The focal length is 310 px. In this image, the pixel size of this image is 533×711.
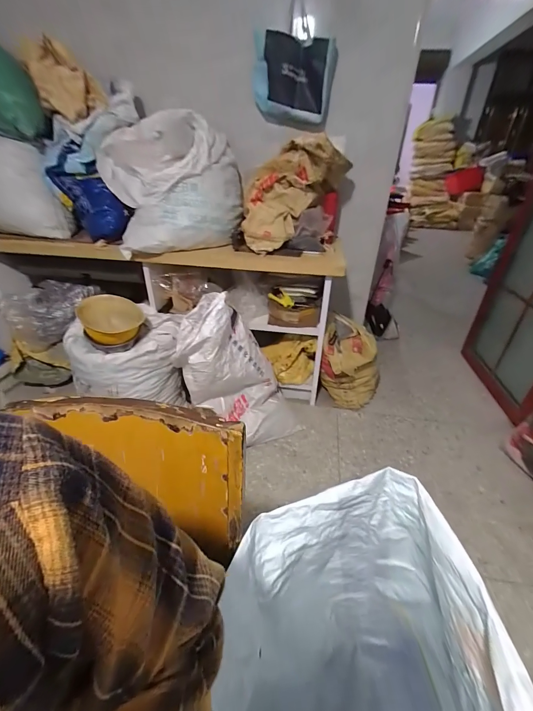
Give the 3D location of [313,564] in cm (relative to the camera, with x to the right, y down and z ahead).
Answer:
(8.9, 39.6, 57.5)

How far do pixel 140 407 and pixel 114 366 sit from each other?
2.916ft

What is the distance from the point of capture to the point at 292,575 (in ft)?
1.86

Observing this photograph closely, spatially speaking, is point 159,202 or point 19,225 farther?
point 19,225

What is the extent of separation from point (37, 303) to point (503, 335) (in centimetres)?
251.8

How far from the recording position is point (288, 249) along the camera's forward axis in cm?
133.8

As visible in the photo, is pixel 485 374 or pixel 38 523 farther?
pixel 485 374

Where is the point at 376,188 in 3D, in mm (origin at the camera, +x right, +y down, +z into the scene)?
(564, -850, 1581)

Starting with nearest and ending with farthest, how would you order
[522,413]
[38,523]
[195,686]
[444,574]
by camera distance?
[38,523], [195,686], [444,574], [522,413]

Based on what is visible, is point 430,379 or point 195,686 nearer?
point 195,686

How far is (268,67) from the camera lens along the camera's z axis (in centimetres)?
131.8

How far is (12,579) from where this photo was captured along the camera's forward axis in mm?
130

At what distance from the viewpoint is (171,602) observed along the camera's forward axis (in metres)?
0.23

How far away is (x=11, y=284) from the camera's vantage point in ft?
4.95

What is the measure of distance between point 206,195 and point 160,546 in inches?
52.16

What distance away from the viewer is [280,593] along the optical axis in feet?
1.74

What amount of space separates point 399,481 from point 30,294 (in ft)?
5.90

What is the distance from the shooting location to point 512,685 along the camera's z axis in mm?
276

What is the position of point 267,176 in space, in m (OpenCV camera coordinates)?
(0.005, -0.724, 1.267)

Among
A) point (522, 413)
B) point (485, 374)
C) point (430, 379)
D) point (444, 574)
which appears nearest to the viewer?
point (444, 574)

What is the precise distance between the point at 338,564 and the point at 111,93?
1.89 m

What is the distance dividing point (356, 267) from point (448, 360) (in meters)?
1.04

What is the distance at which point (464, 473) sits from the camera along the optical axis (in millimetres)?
1322
